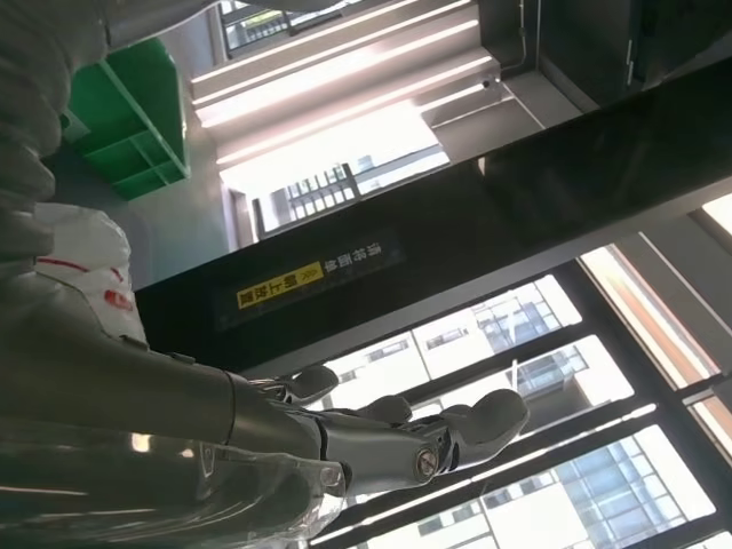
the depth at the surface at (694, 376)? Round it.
about 242 centimeters
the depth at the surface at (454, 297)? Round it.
about 49 centimeters
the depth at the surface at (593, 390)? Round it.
about 263 centimeters
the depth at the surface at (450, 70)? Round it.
about 356 centimeters
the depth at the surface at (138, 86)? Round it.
about 74 centimeters
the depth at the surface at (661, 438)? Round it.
about 237 centimeters
